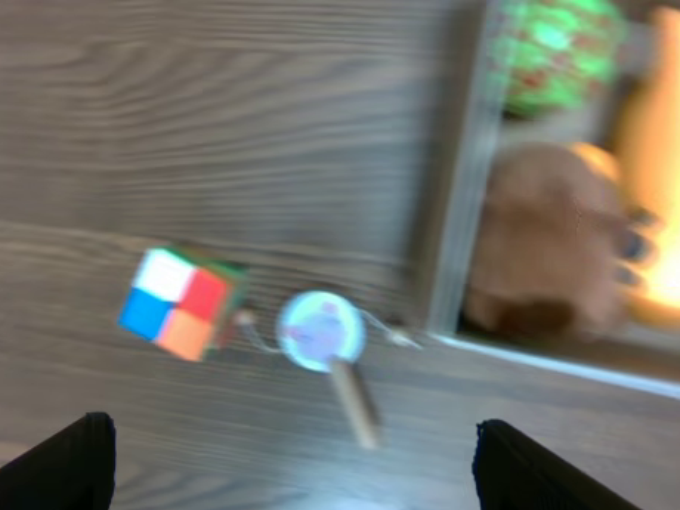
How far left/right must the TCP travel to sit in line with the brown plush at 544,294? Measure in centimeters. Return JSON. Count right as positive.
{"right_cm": 9.7}
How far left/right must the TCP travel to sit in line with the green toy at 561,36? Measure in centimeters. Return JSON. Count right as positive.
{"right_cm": 12.1}
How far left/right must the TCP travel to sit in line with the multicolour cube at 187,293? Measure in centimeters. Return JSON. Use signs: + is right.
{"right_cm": -6.2}
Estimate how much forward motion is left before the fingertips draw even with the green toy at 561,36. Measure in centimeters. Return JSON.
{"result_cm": 17.3}
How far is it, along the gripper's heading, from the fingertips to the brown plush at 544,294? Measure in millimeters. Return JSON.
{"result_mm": 94}
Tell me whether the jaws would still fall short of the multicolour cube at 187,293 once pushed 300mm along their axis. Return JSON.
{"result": false}
